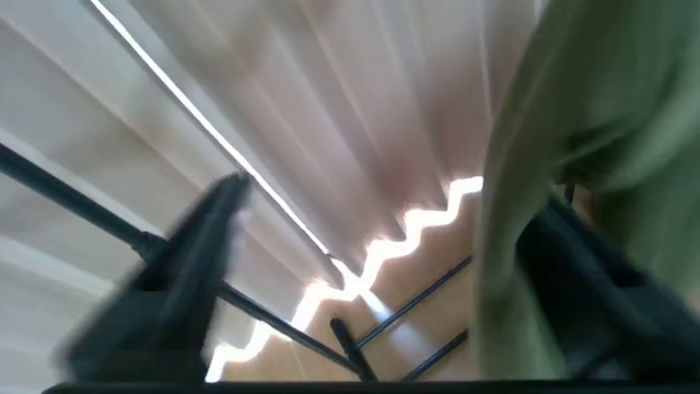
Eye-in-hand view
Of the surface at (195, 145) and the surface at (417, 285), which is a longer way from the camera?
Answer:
the surface at (417, 285)
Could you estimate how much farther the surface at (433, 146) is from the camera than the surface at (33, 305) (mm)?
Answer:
277 millimetres
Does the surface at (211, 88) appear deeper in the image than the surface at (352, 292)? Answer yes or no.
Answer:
no
